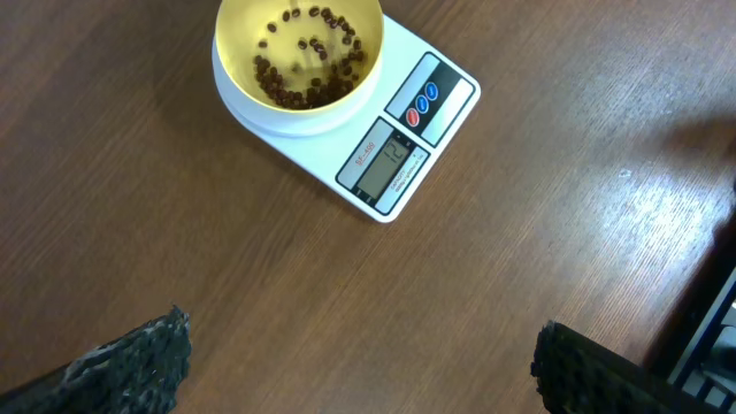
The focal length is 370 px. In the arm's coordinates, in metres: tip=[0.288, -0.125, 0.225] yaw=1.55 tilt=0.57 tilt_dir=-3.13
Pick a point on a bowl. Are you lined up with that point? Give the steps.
Bowl: at (246, 16)
Going straight down, the gripper lands at: (373, 277)
Gap right in the image ≈ -0.099 m
Gap up in the image ≈ 0.201 m
Image right, in the arm's axes = (cos(yaw), sin(yaw)) = (cos(1.55), sin(1.55)) = (0.021, 1.000)
Image up, in the arm's axes = (-sin(yaw), cos(yaw)) = (-1.000, 0.021)
Move = gap right × image right + gap up × image up = -0.099 × (0.021, 1.000) + 0.201 × (-1.000, 0.021) = (-0.203, -0.095) m
Goal = tip + move = (0.288, -0.125) + (-0.203, -0.095) = (0.085, -0.220) m
Length of the move = √((-0.203)² + (-0.095)²) = 0.224 m
Lined up (within 0.02 m)? 0.224 ≥ 0.02, so no
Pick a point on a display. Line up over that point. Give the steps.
Display: at (389, 160)
Going straight down, the gripper lands at: (373, 277)
Gap right in the image ≈ 0.013 m
Gap up in the image ≈ 0.099 m
Image right, in the arm's axes = (cos(yaw), sin(yaw)) = (cos(1.55), sin(1.55)) = (0.021, 1.000)
Image up, in the arm's axes = (-sin(yaw), cos(yaw)) = (-1.000, 0.021)
Move = gap right × image right + gap up × image up = 0.013 × (0.021, 1.000) + 0.099 × (-1.000, 0.021) = (-0.099, 0.015) m
Goal = tip + move = (0.288, -0.125) + (-0.099, 0.015) = (0.189, -0.110) m
Length of the move = √((-0.099)² + 0.015²) = 0.100 m
Lined up before moving (within 0.02 m)? 0.100 ≥ 0.02, so no
